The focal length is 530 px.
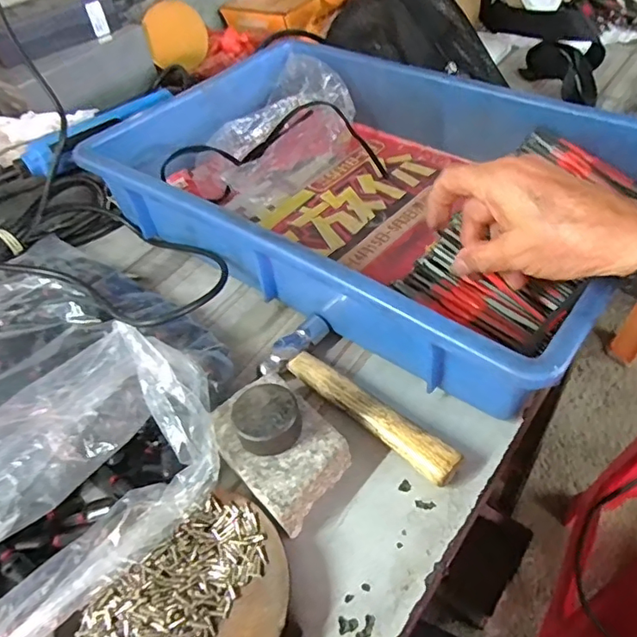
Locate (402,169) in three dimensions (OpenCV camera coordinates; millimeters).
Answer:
(87, -152, 546)

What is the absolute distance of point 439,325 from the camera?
29.7 cm

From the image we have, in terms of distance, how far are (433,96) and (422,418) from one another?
1.108 feet

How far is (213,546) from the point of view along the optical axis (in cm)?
29.1

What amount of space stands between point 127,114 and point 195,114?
2.62 inches

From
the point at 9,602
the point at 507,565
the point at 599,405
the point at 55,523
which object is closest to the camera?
the point at 9,602

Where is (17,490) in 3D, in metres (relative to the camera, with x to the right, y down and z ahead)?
(-0.166, 0.095, 0.300)

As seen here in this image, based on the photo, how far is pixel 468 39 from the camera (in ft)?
1.927

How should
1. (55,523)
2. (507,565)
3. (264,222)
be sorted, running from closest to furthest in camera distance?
(55,523) → (264,222) → (507,565)

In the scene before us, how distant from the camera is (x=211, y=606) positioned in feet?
0.891

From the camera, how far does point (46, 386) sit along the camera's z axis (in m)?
0.297

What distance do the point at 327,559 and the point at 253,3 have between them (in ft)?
2.486

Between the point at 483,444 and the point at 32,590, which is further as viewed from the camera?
the point at 483,444

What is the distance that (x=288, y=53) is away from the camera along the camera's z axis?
608mm

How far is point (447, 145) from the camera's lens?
0.543 m

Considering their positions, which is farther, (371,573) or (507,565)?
(507,565)

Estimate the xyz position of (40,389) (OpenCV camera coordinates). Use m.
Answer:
(-0.150, 0.039, 0.294)

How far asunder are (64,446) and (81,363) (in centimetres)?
4.7

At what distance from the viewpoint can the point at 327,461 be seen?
0.990 ft

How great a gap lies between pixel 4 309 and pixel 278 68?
0.392 meters

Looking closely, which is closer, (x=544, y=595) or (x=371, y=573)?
(x=371, y=573)

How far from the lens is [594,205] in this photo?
0.273 meters

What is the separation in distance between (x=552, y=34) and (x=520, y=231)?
523mm
